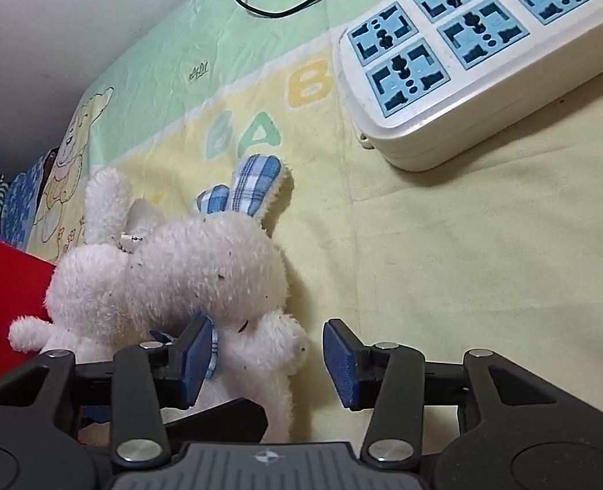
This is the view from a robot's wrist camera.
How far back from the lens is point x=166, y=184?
0.334 metres.

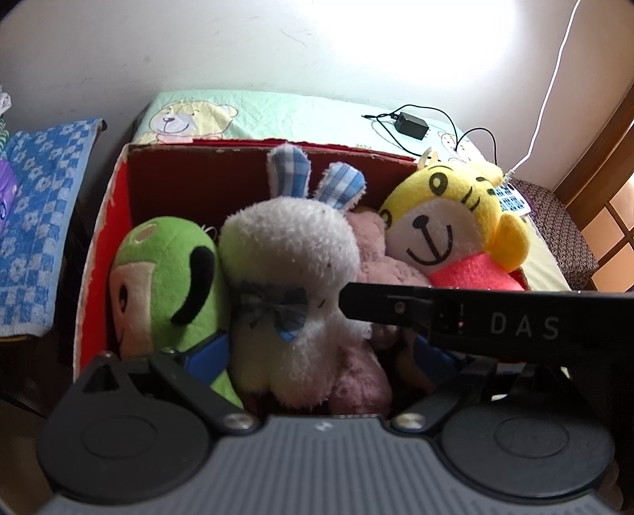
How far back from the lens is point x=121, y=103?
0.425 metres.

